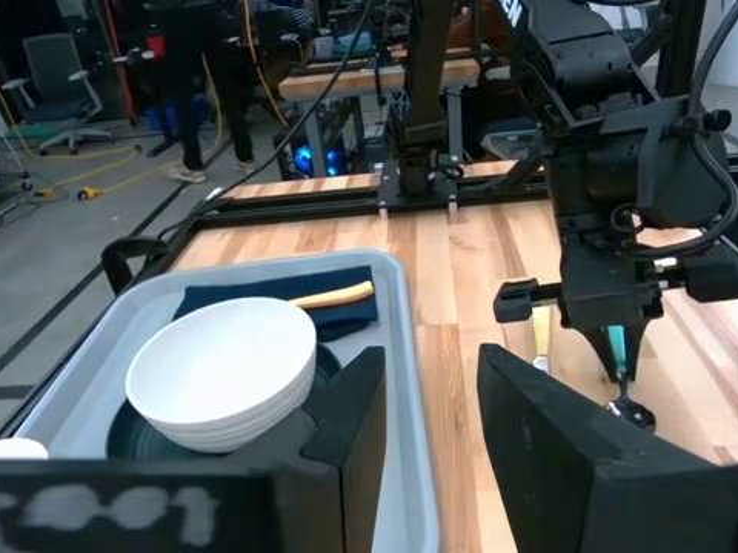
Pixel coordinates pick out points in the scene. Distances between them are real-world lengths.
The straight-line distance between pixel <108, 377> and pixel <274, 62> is 350.7 cm.
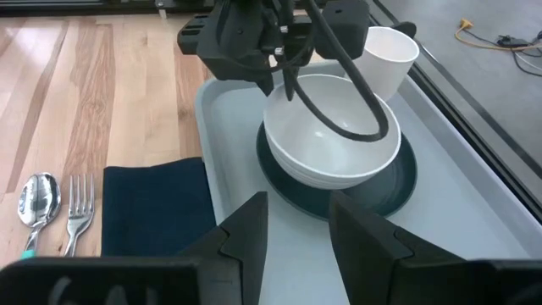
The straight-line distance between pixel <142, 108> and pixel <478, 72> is 272.5 cm.
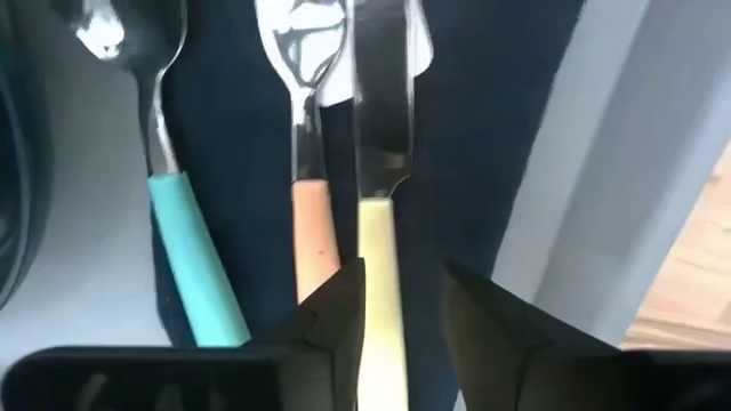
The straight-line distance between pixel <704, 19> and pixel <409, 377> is 13.7 cm.
